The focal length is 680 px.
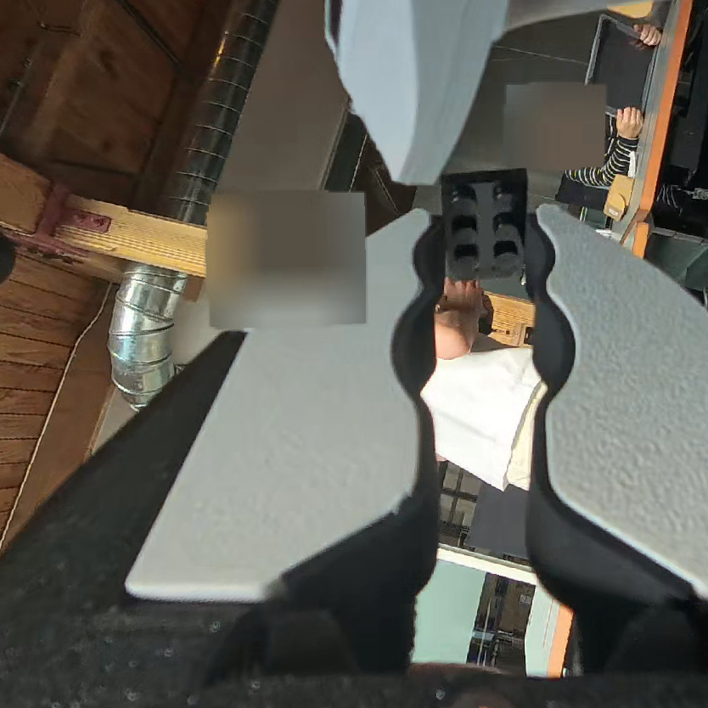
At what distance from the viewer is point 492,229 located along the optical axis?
0.12m

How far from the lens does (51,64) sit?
3.07m

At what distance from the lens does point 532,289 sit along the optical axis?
0.11m

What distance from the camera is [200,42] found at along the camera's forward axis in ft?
14.15

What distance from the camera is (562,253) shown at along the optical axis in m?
0.10

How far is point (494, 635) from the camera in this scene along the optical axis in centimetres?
377.6

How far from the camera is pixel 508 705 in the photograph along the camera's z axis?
54 millimetres
